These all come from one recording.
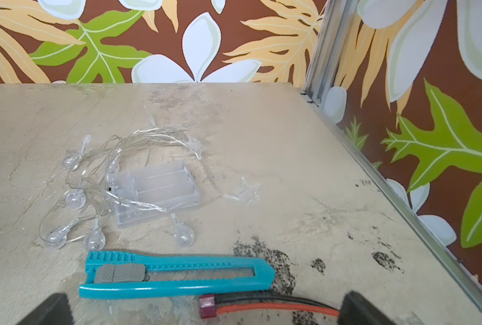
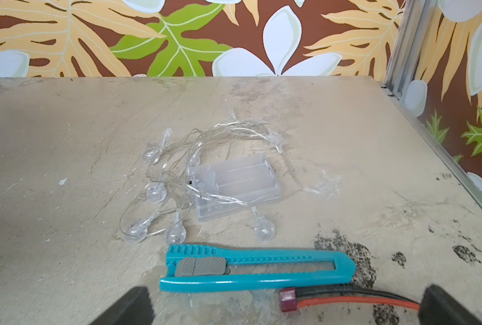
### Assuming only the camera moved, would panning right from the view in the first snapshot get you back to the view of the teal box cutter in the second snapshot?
no

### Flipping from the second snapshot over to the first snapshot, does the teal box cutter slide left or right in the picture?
left

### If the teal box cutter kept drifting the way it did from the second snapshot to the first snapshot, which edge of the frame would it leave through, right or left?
left

